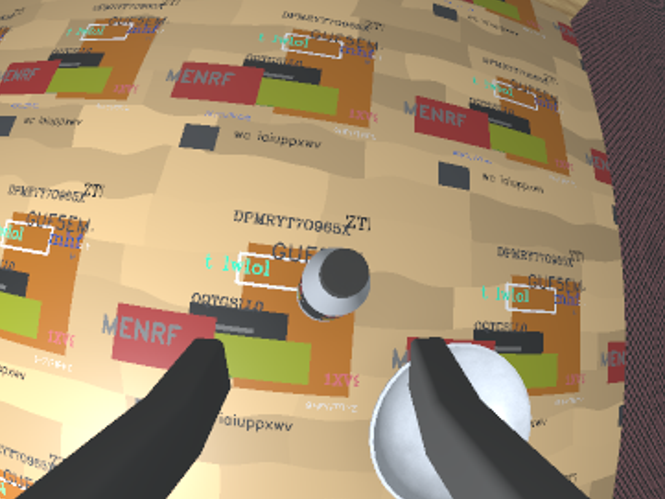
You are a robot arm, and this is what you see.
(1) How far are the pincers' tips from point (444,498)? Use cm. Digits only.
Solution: 28.0
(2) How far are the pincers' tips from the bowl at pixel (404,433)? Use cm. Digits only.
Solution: 25.8
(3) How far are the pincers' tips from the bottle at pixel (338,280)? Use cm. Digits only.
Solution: 12.9
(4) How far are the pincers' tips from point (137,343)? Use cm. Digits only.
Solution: 26.7
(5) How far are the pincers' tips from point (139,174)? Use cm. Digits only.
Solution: 32.0
